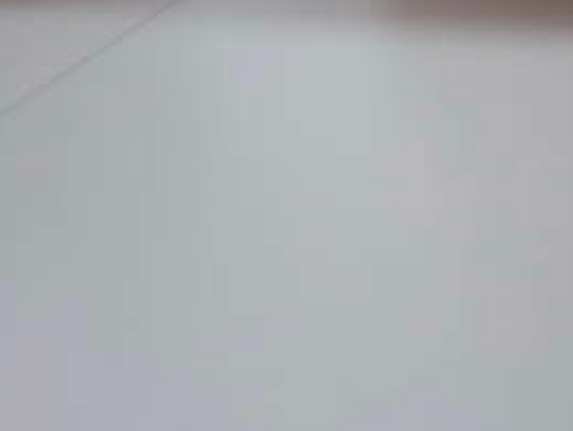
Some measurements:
| distant one of the point at (551, 201), the point at (56, 207) | the point at (56, 207) |
| the point at (5, 269) depth value | 449 millimetres |
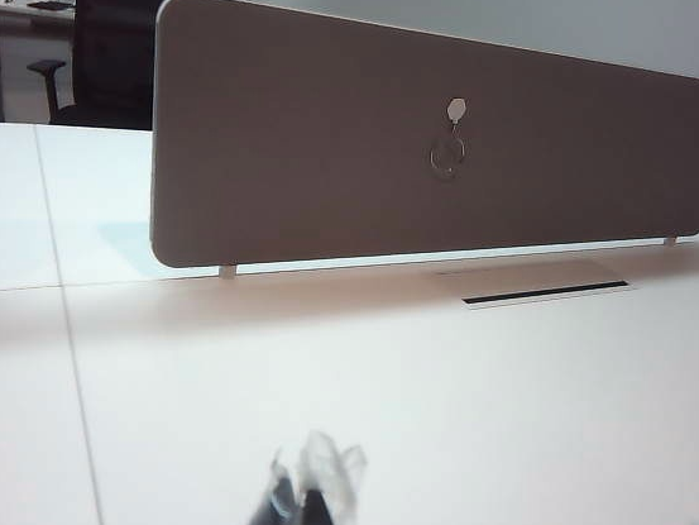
| distant one of the point at (644, 225), the point at (534, 357) | the point at (644, 225) |
| the point at (157, 117) depth value | 634 millimetres |
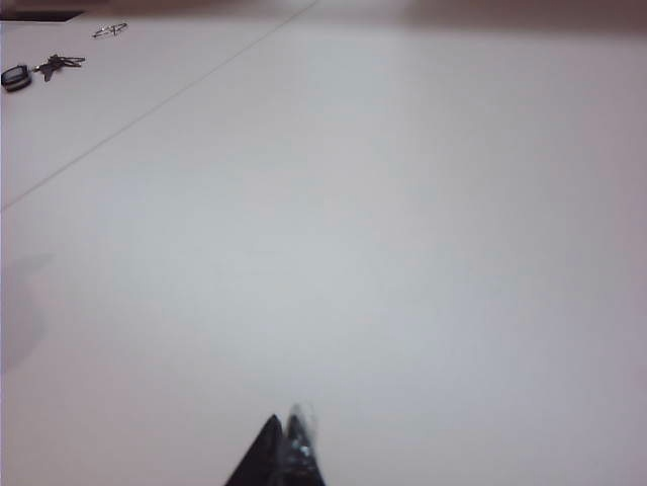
| distant one of the point at (30, 291), the point at (58, 229) | the point at (58, 229) |
| the point at (242, 293) depth value | 258 millimetres |
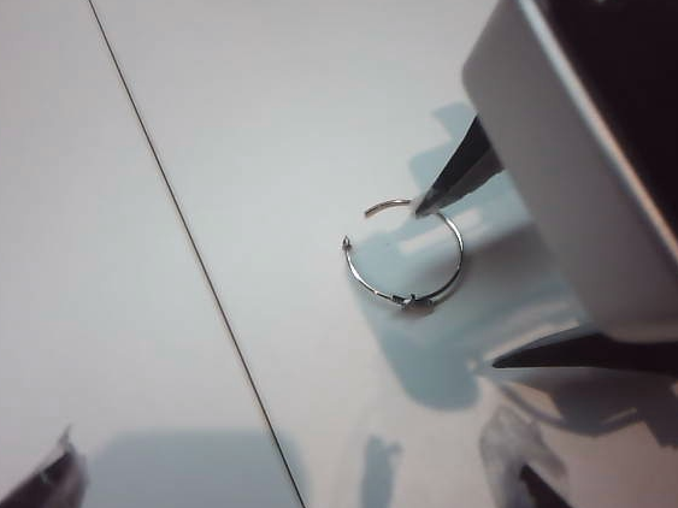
| distant one of the point at (131, 435), the point at (135, 3) | the point at (135, 3) |
| the point at (129, 145) depth value | 277 millimetres |
